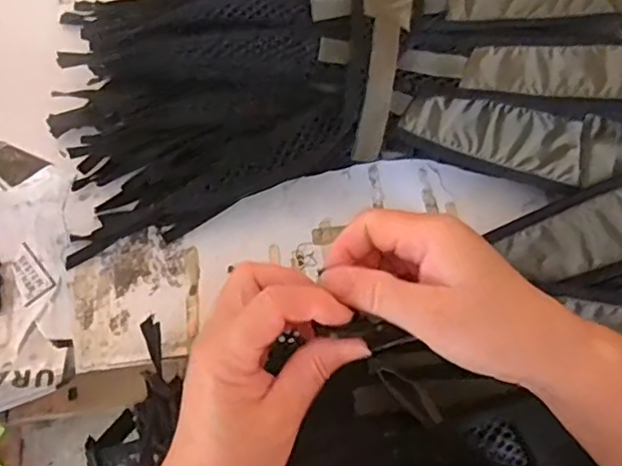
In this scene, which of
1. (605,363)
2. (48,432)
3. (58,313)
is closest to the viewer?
(605,363)

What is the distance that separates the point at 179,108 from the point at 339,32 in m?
0.152

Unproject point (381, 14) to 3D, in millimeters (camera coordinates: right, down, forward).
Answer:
(60, -185, 475)

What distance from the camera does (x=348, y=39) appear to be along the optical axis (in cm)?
47.0

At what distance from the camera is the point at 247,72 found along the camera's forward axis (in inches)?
19.02

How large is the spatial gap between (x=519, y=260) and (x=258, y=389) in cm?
27.8

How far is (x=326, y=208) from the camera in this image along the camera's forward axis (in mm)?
515

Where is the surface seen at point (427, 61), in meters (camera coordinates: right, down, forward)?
(0.098, -0.144, 0.475)

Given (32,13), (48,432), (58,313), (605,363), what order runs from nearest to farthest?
(605,363), (58,313), (32,13), (48,432)

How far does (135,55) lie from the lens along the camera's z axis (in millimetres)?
509

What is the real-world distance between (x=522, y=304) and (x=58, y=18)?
1.701 feet

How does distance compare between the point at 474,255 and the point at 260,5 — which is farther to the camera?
the point at 260,5

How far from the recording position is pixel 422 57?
47.4 centimetres

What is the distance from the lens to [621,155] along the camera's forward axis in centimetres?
48.7

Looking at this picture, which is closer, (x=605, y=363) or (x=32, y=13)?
(x=605, y=363)

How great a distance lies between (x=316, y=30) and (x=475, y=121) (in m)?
0.155

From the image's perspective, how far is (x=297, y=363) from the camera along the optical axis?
303 millimetres

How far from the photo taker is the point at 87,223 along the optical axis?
0.496 meters

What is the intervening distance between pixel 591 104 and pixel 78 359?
18.23 inches

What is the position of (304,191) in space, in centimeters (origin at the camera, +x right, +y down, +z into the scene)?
(-0.6, -3.8, 52.1)

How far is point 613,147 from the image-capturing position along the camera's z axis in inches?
19.18

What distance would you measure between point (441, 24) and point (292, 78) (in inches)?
5.41
